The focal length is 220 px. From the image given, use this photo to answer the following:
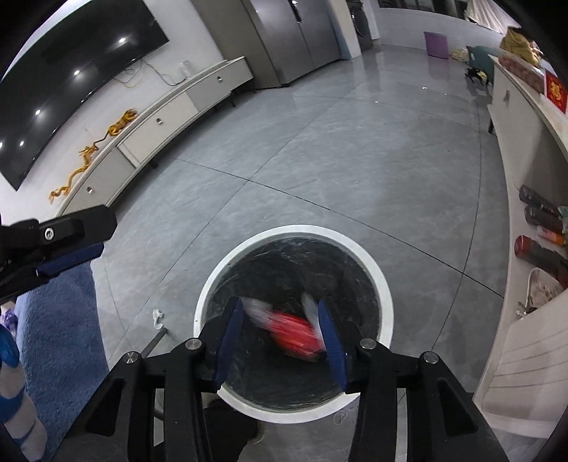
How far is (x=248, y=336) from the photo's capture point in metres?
0.347

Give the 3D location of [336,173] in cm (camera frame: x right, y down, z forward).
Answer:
(19.1, -25.1, 70.1)

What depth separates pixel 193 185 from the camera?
0.966 metres

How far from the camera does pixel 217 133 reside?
1.228 m

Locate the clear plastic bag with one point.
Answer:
[309,305]

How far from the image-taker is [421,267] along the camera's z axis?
45.5 cm

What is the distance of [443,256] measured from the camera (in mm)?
442

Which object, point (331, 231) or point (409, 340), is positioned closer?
point (331, 231)

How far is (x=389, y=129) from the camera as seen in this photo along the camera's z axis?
75.0 centimetres

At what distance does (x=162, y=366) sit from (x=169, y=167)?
143.5 centimetres

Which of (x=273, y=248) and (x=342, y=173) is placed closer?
(x=273, y=248)

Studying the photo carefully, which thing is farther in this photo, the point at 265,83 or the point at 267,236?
the point at 265,83

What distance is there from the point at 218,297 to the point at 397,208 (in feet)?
1.743

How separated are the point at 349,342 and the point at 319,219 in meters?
0.562

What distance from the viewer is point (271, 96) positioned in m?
1.332

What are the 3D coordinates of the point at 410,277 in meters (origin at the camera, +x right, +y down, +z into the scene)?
(0.310, 0.072, 0.453)

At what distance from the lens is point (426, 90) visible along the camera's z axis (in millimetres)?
876

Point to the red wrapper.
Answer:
(294,334)

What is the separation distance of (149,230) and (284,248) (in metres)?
0.873
